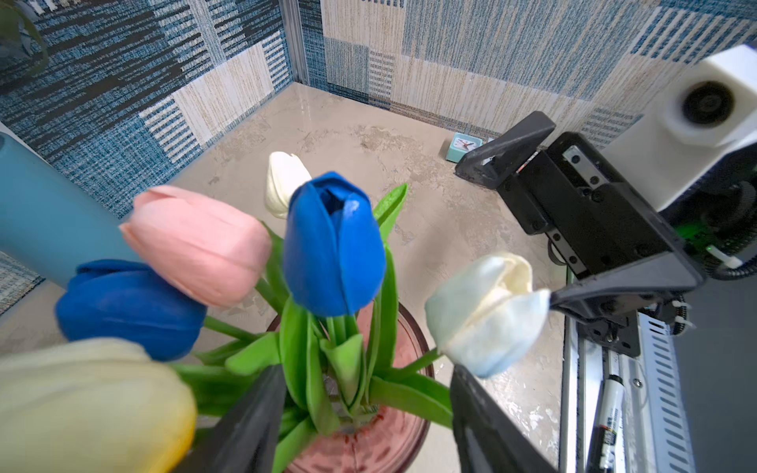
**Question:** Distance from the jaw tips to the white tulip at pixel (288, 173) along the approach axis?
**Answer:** 0.107 m

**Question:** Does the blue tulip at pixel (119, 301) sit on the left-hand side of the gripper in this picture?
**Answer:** yes

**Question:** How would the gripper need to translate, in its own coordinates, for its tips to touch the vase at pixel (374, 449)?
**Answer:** right 0.007 m, then down 0.065 m, then forward 0.011 m

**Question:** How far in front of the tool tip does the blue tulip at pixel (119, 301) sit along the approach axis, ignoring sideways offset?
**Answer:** 0.006 m

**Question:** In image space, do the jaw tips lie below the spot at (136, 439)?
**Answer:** no

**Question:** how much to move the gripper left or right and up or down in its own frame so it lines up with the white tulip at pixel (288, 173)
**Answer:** left 0.047 m, then up 0.041 m

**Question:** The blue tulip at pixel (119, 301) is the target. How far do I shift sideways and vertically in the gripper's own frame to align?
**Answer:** left 0.077 m, then up 0.030 m

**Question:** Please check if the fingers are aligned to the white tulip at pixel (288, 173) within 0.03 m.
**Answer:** no

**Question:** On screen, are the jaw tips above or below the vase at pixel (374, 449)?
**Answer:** above

